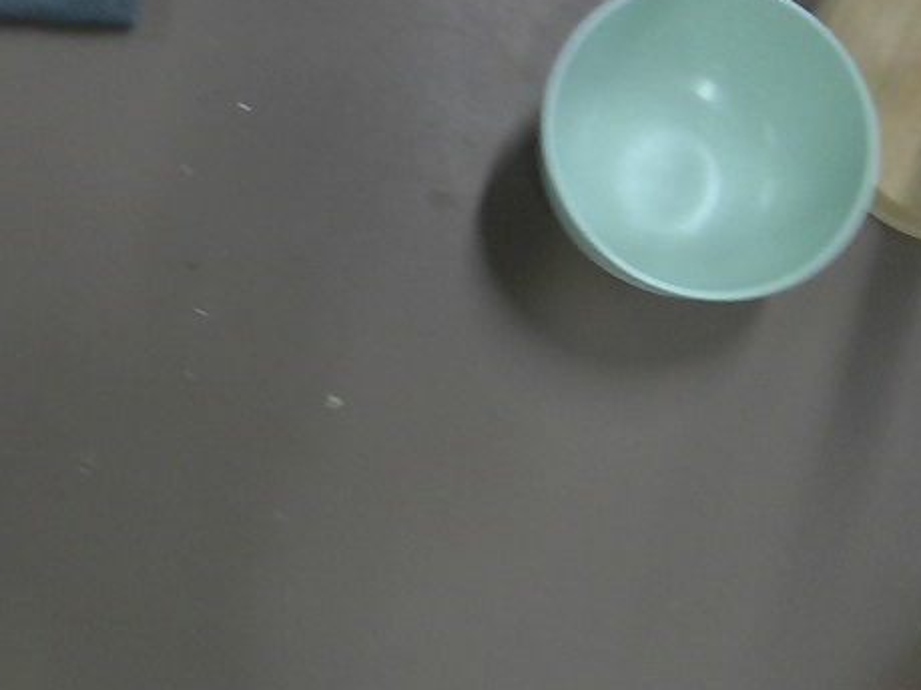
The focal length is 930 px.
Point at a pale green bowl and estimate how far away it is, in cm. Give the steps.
Position in the image: (711, 129)
Edge pixels: (540, 137), (877, 137)
Size in pixels = 877 - 540 = 337 px
Physical size ≈ 13.7 cm
Distance = focal length · physical size / size in pixels = 930 · 13.7 / 337 = 37.8 cm
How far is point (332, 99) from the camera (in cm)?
41.4
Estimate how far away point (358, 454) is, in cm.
39.4
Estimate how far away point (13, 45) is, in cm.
40.8
